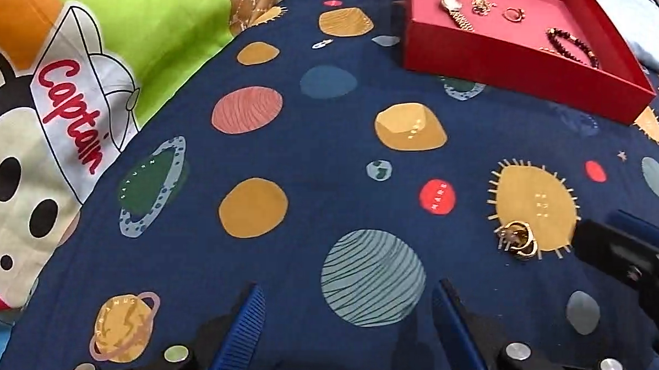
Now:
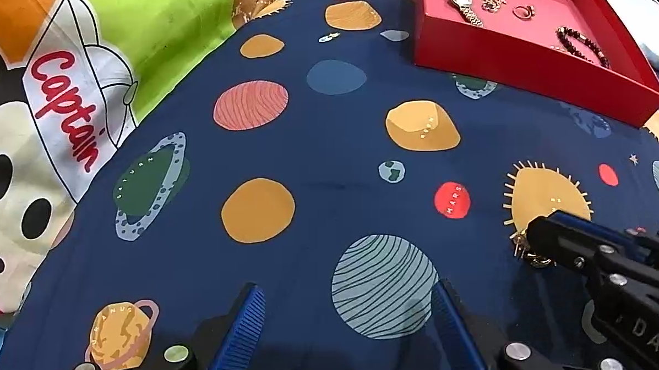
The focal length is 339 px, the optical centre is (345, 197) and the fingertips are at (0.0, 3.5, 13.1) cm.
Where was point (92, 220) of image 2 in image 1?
[97, 219]
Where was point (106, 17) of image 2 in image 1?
[108, 26]
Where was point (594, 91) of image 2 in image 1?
[583, 91]
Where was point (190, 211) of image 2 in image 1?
[190, 210]
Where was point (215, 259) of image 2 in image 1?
[213, 253]
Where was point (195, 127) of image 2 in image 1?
[194, 131]
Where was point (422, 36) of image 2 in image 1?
[411, 41]
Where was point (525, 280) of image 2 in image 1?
[509, 272]
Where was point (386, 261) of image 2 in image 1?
[373, 254]
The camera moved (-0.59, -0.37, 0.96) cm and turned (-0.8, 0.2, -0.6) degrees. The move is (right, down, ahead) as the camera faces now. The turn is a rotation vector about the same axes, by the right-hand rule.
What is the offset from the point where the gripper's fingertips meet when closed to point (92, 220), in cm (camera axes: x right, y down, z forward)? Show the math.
Same point in image 1: (97, 219)
Lens distortion: too large to triangulate
Estimated depth ≈ 14.8 cm
Right of the camera ≈ -13.9 cm
Down from the camera ≈ 1.2 cm
From the fingertips = (right, down, depth) − fingertips = (-13.9, 1.2, 14.8) − (0.0, 3.5, 13.1) = (-13.9, -2.3, 1.7) cm
Between the fingers? no
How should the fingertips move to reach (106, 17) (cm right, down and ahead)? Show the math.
Same point in image 1: (108, 26)
Lens distortion: too large to triangulate
Estimated depth ≈ 14.5 cm
Right of the camera ≈ -14.5 cm
Down from the camera ≈ -10.9 cm
From the fingertips = (right, down, depth) − fingertips = (-14.5, -10.9, 14.5) − (0.0, 3.5, 13.1) = (-14.5, -14.4, 1.4) cm
Between the fingers? no
